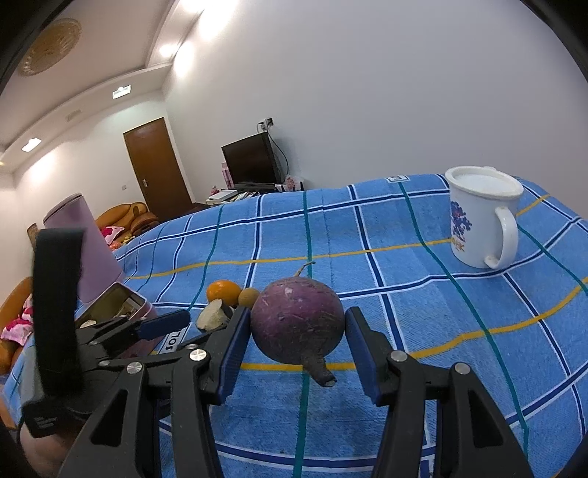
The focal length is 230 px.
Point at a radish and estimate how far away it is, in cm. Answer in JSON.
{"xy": [298, 319], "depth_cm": 10.1}
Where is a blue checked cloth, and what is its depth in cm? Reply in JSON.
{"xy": [404, 293], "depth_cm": 19.9}
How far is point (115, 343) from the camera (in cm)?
12.2
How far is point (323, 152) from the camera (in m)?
1.446
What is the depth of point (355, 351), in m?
0.094
